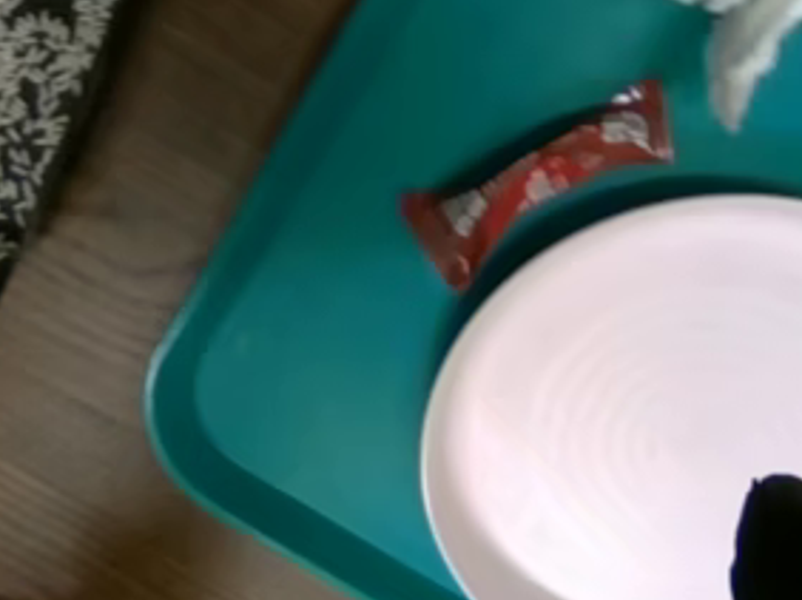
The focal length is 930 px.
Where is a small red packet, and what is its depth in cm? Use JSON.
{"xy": [459, 223], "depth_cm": 28.9}
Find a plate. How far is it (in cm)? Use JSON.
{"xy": [738, 339], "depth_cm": 30.0}
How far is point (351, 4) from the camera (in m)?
0.29
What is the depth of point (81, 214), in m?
0.33
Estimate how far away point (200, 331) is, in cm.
32.2
